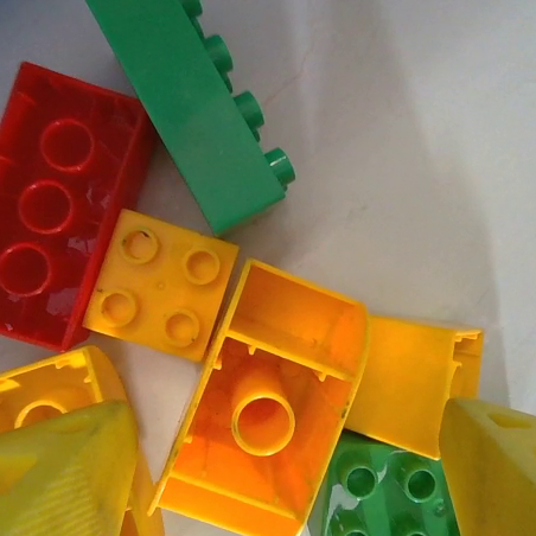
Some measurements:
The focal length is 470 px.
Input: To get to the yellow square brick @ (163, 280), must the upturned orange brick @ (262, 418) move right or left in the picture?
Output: Left.
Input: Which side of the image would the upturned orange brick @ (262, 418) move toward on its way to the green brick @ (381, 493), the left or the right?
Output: Right.
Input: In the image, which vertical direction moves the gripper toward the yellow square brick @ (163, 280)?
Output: Up.
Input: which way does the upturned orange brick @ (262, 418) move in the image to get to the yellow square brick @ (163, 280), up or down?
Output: Up.
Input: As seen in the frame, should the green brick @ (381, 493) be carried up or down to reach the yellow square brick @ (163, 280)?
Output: Up.
